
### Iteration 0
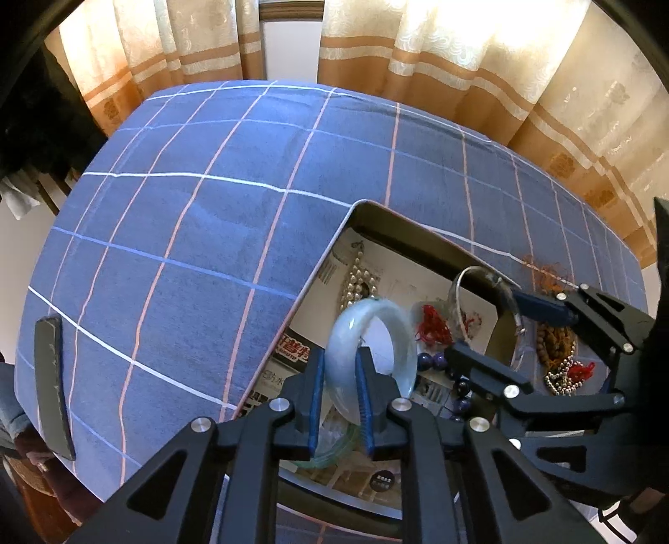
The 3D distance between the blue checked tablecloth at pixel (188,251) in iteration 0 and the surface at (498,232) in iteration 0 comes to three hundred millimetres.

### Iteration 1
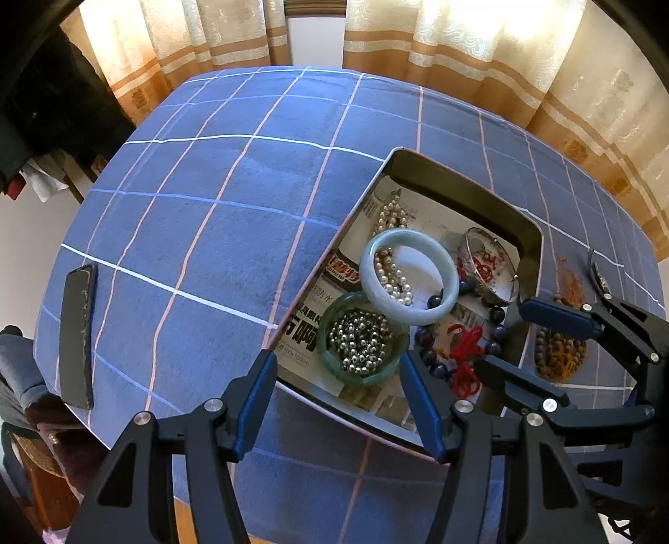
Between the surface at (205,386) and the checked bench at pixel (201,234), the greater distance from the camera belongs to the checked bench at pixel (201,234).
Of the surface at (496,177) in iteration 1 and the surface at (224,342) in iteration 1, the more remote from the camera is the surface at (496,177) in iteration 1.
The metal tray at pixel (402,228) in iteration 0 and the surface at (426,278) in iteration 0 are forty-nine millimetres apart.
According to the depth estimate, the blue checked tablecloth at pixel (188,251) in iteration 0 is one hundred eighty-nine millimetres from the camera.
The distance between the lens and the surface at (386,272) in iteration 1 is one hundred eighty-four millimetres.
